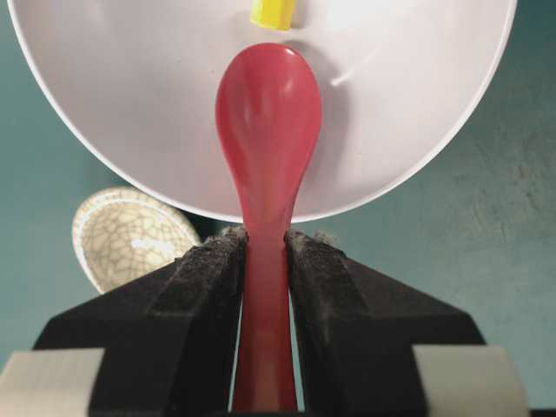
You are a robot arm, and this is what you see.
- Of the two, point (539,154) and point (456,378), which is closest to the camera?
- Point (456,378)
- Find the distance between point (470,145) and the camera.
- 0.234 meters
- I want the depth gap: how far behind point (132,373) is point (312,201)?
- 0.123 meters
- So how far away from us is point (35,399) in this picture?
- 0.069 meters
